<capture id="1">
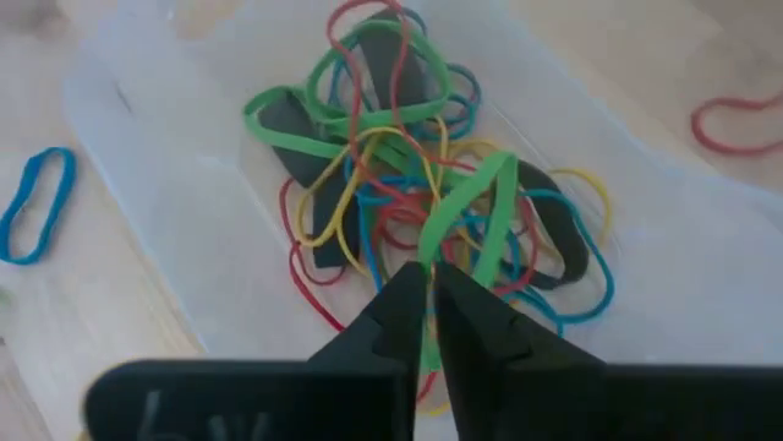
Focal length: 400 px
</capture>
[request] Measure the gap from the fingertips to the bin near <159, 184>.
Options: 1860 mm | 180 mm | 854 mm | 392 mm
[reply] 180 mm
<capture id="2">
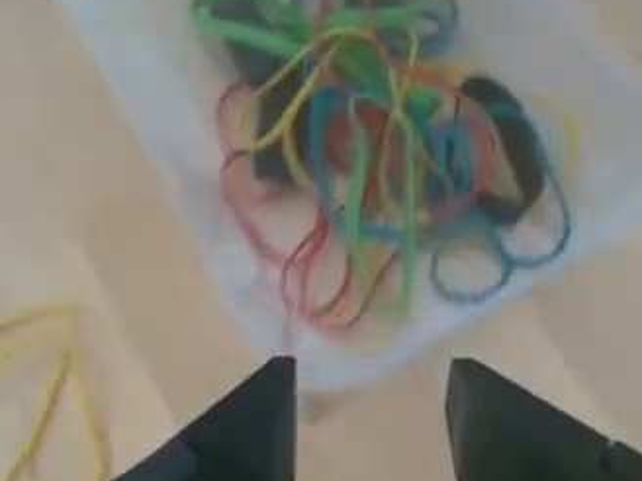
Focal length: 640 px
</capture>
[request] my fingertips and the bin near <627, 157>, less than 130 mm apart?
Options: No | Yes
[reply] No
